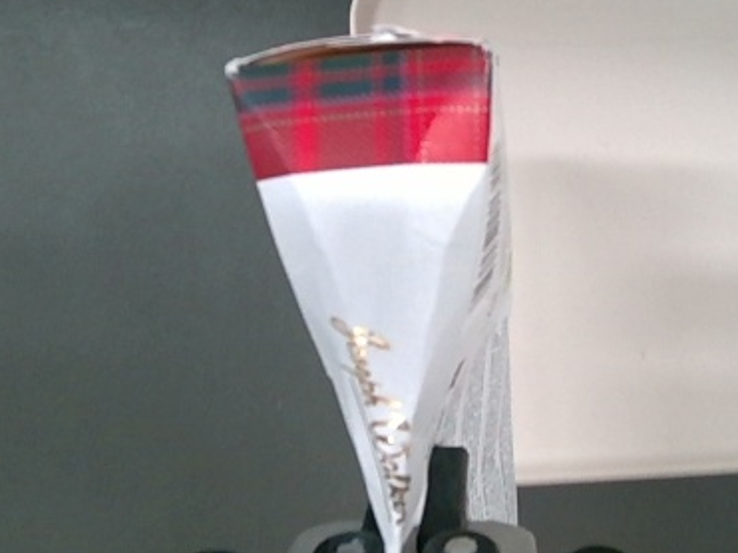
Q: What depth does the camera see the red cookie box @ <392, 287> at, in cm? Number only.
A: 12.7
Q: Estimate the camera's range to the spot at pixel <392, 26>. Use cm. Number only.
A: 37.2
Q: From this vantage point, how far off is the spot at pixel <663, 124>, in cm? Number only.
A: 36.0
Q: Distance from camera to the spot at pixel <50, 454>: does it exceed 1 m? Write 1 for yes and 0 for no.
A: 0
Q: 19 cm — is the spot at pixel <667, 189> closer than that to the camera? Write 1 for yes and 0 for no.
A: 0
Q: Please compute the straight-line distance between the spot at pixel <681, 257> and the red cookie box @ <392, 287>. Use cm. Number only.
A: 28.5
